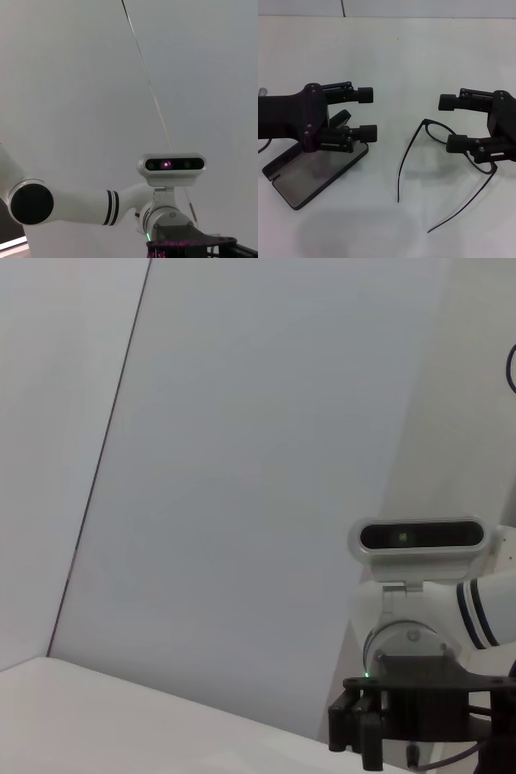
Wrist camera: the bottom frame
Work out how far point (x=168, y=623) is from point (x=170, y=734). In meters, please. 0.194 meters.
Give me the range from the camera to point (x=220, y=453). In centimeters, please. 92.7 centimeters.
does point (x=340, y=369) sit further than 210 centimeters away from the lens No.
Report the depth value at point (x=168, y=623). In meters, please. 0.926 meters.
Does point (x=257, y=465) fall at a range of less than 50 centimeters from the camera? No.
